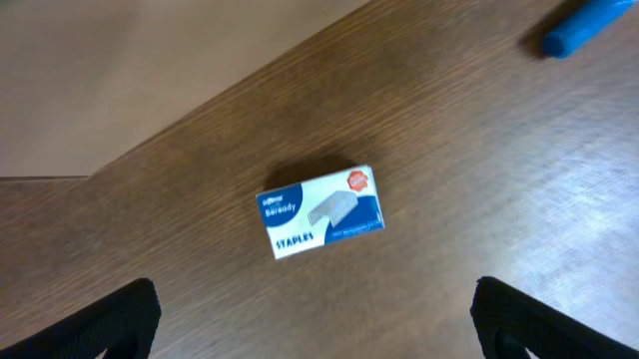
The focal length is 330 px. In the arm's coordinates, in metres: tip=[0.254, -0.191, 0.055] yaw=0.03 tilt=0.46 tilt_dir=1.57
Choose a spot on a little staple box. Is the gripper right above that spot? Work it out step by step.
Little staple box: at (321, 211)
Where the gripper would land: (316, 248)
Error right in the image ≈ 0.003 m
Error up in the image ≈ 0.020 m
Image right, in the arm's axes = (cos(yaw), sin(yaw)) = (cos(0.03), sin(0.03)) = (1.000, 0.030)
Image up, in the arm's axes = (-sin(yaw), cos(yaw)) = (-0.030, 1.000)
Move = error right × image right + error up × image up = 0.003 × (1.000, 0.030) + 0.020 × (-0.030, 1.000) = (0.002, 0.020) m
New position = tip + move = (0.254, -0.191) + (0.002, 0.020) = (0.256, -0.171) m
Length of the move = √(0.002² + 0.020²) = 0.02010 m
Lined up (within 0.02 m)? 0.02010 ≥ 0.02, so no
